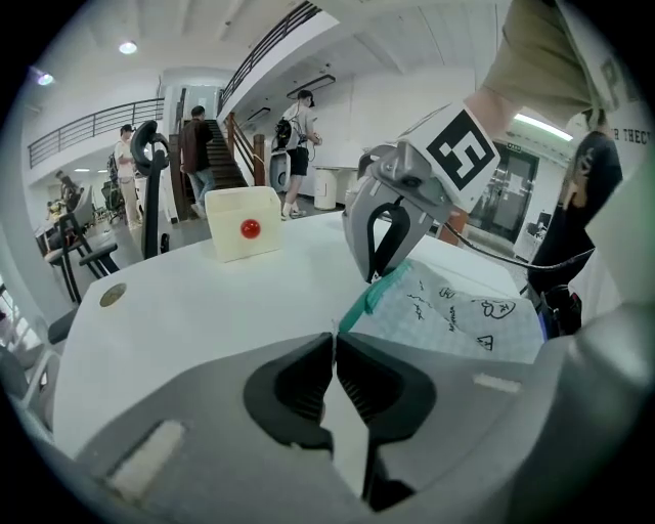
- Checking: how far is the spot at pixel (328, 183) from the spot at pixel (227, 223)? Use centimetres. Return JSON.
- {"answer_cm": 263}
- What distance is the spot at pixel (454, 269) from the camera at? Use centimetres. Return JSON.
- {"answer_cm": 27}
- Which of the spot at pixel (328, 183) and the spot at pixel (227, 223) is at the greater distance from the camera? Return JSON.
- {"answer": "spot at pixel (328, 183)"}
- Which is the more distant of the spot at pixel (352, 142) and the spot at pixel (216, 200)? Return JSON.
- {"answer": "spot at pixel (352, 142)"}
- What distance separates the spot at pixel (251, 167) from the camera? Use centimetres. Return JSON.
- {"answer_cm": 258}
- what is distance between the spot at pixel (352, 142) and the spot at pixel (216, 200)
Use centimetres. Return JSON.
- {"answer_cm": 293}
